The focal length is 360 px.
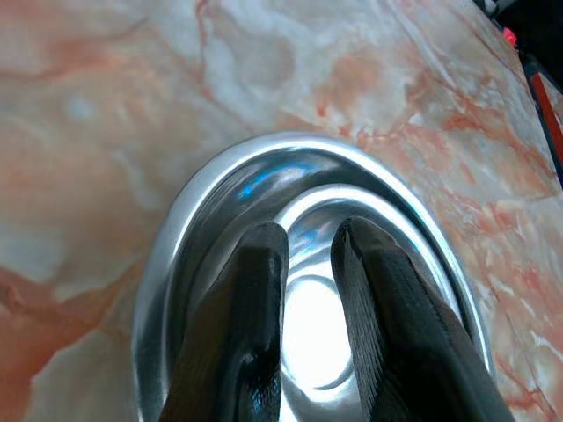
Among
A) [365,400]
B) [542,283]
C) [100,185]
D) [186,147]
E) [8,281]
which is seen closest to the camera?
[365,400]

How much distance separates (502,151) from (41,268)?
0.487m

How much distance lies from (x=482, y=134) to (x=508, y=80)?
0.271 metres

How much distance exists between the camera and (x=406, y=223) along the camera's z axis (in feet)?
0.594

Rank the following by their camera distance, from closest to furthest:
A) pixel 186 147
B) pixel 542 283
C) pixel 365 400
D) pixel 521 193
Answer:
1. pixel 365 400
2. pixel 186 147
3. pixel 542 283
4. pixel 521 193

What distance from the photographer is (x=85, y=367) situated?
0.117 meters

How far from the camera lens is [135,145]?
0.526ft

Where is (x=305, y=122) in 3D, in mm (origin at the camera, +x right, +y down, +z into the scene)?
(14, -61, 237)

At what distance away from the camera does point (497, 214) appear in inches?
14.01

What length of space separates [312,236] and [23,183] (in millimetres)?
117

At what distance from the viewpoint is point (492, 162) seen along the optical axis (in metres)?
0.404

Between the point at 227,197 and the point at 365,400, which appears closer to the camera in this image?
the point at 365,400

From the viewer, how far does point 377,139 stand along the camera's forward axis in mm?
280

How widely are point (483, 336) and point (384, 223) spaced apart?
82 mm

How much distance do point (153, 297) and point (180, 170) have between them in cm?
6.6

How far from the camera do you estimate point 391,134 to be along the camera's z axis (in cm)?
29.4

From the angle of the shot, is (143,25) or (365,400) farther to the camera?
(143,25)

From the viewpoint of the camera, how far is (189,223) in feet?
0.447

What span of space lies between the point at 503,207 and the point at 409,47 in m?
0.203

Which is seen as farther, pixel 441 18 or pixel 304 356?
pixel 441 18

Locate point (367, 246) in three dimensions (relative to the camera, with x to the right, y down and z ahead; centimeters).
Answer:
(1.9, 0.7, 8.0)

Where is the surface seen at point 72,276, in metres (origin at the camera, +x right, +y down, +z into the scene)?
(-0.075, 0.022, 0.126)

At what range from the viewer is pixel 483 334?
0.601 ft
